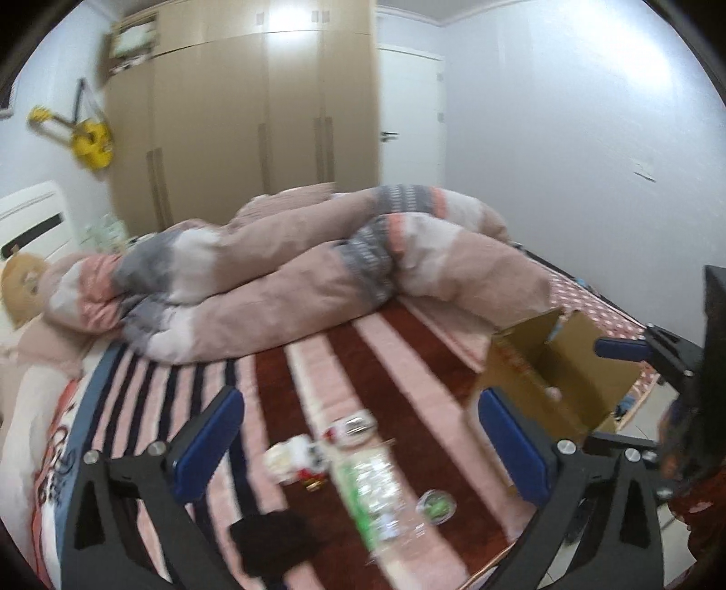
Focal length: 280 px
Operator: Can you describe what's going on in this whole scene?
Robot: This is a bedroom with a tall beige wardrobe, a white door and a bed covered in striped bedding. A thick pink, grey and white quilt is bunched up across the bed, with a few small items and an open cardboard box nearer the camera. Dark gripper parts with blue pads reach in from the bottom, and another dark device shows at the right edge.
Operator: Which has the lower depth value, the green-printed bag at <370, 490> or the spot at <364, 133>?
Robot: The green-printed bag at <370, 490>.
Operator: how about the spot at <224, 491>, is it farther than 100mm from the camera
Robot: Yep.
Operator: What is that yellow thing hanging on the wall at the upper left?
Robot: It looks like a small yellow guitar or ukulele with a dark strap.
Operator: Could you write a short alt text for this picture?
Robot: A robot gripper's view of a bedroom, with a rumpled quilt and small items on a striped bed.
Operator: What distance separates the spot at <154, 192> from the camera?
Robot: Approximately 1472mm.
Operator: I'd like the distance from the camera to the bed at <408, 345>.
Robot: Approximately 525mm.
